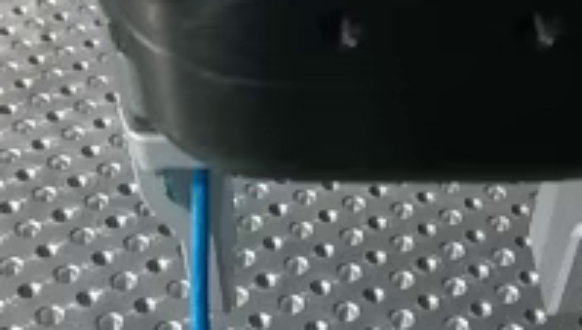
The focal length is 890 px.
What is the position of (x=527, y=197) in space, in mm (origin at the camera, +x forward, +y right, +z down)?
(378, 102, 14)

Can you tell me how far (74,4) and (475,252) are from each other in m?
0.246

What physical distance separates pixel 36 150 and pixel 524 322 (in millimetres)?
207

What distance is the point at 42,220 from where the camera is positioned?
0.338 meters

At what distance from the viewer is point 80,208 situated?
1.133ft

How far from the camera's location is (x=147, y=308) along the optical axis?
313 millimetres

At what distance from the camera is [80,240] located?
13.20 inches

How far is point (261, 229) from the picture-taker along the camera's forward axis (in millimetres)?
346

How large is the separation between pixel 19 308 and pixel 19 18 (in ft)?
0.629

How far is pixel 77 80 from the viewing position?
0.412 metres

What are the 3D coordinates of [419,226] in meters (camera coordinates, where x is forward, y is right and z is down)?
(0.358, 0.052, 0.025)

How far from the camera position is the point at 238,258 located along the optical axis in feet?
1.094

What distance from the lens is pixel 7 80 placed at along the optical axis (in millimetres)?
407

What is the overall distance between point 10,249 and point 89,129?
3.05 inches

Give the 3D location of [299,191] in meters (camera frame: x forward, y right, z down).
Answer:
(0.367, 0.004, 0.011)

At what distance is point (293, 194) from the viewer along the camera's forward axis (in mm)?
366

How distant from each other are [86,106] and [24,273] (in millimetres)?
106

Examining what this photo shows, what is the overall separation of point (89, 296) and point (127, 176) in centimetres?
6.6
